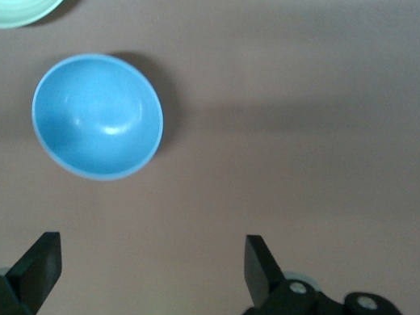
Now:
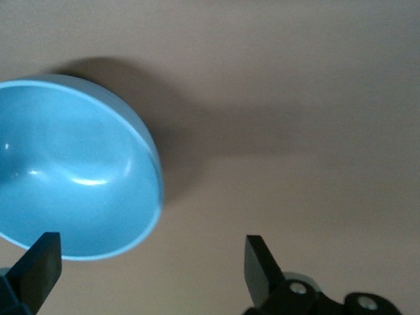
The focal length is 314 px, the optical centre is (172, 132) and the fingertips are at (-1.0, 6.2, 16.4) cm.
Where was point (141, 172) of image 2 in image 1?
[150, 115]
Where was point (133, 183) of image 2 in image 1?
[144, 125]
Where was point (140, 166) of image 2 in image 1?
[149, 113]
